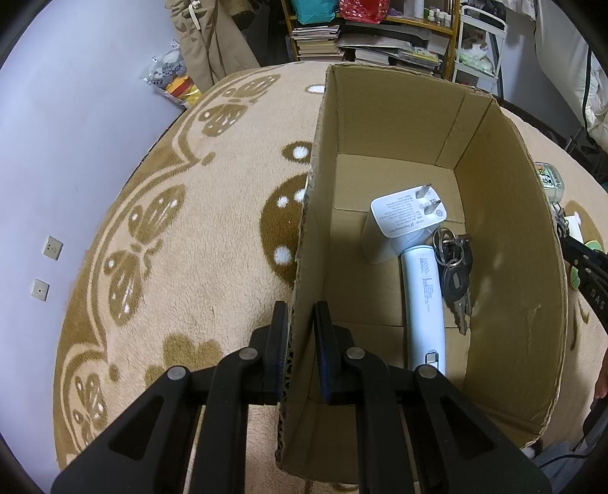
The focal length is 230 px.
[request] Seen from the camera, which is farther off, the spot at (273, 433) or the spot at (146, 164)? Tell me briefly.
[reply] The spot at (146, 164), it's more distant.
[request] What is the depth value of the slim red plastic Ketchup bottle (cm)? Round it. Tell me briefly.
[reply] I don't see the slim red plastic Ketchup bottle anywhere in the frame.
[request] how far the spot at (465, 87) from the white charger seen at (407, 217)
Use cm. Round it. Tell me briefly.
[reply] It's about 13 centimeters.
